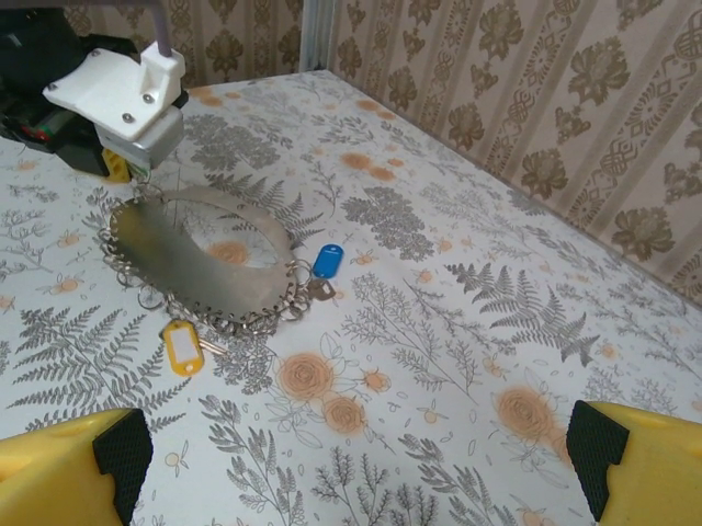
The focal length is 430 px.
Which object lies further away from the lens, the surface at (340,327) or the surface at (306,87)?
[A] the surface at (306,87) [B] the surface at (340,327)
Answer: [A]
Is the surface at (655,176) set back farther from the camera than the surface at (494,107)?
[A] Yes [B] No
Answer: [B]
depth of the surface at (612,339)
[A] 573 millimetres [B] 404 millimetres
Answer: [B]
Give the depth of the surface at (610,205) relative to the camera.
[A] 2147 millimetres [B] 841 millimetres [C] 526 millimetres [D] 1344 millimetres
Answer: [C]
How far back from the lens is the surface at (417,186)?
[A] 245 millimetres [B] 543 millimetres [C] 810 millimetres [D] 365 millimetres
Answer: [B]
